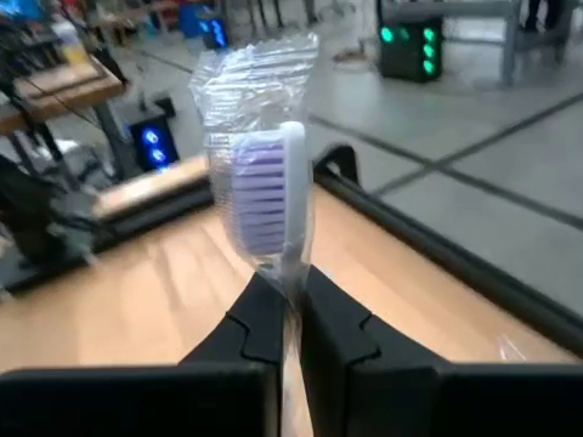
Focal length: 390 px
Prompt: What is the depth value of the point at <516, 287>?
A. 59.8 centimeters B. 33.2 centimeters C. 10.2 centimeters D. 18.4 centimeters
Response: B

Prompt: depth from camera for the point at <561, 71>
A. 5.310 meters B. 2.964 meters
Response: B

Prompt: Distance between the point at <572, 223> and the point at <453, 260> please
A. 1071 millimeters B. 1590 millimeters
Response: B

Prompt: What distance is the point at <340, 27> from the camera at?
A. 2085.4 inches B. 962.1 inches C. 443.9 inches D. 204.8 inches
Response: D

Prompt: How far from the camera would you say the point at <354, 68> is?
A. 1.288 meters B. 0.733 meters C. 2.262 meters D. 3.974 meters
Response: D

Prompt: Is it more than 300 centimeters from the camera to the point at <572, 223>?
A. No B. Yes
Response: A

